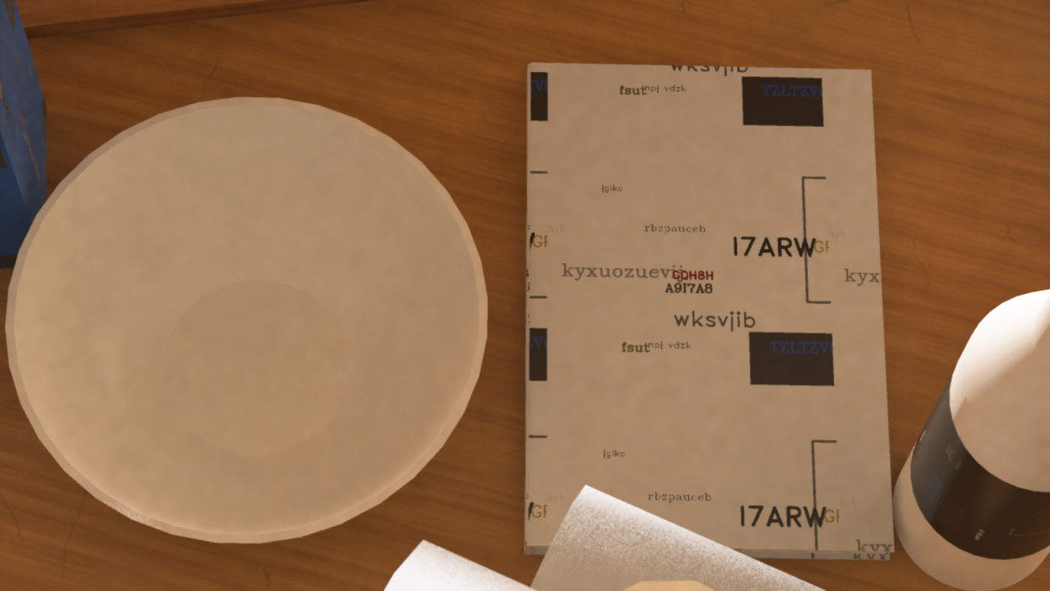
Prompt: Work out how far the bowl at pixel (246, 319) is from the camera's viewpoint.
A) 185.3 cm
B) 345.9 cm
C) 99.3 cm
Response: C) 99.3 cm

Prompt: Compare the depth of the surface at (1033, 436) and the surface at (103, 23). Which is farther?
A) the surface at (103, 23)
B) the surface at (1033, 436)
Response: A) the surface at (103, 23)

Prompt: How far does the book at pixel (707, 304) lie from the point of view of this shot?
A) 475.0 cm
B) 217.3 cm
C) 99.4 cm
D) 45.5 cm
Response: C) 99.4 cm

Prompt: How far off is the surface at (709, 328) from whoever took this picture?
A) 20.8 cm
B) 99.1 cm
C) 58.8 cm
D) 34.9 cm
Response: B) 99.1 cm

Prompt: What's the distance from my viewpoint to the surface at (58, 447)?
A) 166.6 cm
B) 50.6 cm
C) 302.4 cm
D) 91.8 cm
Response: D) 91.8 cm

Prompt: How much distance separates the camera from the surface at (550, 309)?
A) 52.8 cm
B) 28.1 cm
C) 99.1 cm
Response: C) 99.1 cm

Prompt: The surface at (907, 348) is how far from the camera?
A) 235.1 cm
B) 100.2 cm
C) 153.5 cm
Response: B) 100.2 cm

Prompt: I need the actual distance from the book at pixel (707, 304) to the bowl at pixel (246, 319), not the on-screen one.
A) 3.7 cm
B) 17.0 cm
C) 1.7 cm
D) 7.9 cm
Response: B) 17.0 cm

